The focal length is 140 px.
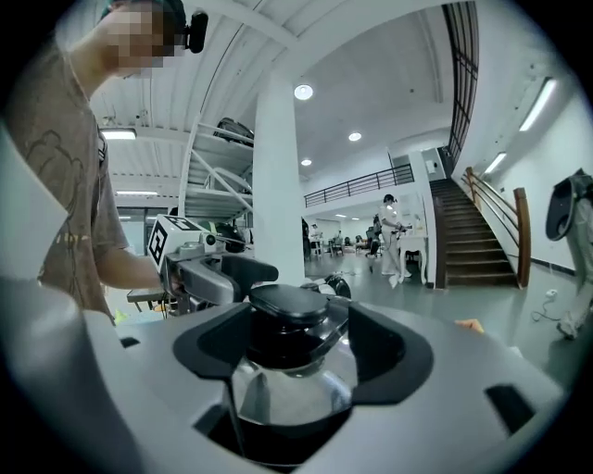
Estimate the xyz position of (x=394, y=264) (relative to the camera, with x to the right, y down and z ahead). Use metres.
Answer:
(1.872, 0.578, 2.339)

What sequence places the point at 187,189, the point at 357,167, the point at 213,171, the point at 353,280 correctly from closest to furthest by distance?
the point at 187,189
the point at 213,171
the point at 353,280
the point at 357,167

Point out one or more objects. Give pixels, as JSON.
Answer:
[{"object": "knob", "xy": [288, 310]}]

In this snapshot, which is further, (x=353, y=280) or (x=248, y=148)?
(x=353, y=280)

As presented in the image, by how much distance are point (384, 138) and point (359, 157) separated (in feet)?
5.049

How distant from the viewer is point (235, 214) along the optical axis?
156.8 cm

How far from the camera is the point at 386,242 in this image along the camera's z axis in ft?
7.705

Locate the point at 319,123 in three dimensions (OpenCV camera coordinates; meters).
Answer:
(0.870, -4.340, 4.582)

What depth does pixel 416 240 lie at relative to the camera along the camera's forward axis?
5.832 ft

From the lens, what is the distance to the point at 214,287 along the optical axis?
0.398ft

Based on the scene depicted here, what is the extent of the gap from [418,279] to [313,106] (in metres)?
5.681

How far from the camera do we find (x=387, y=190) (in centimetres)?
509.2

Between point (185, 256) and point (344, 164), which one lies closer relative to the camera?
point (185, 256)

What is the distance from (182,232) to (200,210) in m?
1.310

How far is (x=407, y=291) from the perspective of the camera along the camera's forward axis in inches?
62.77

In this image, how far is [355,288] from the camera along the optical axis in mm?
2027

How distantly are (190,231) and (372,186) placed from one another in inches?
264.79

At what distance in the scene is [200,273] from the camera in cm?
12.9
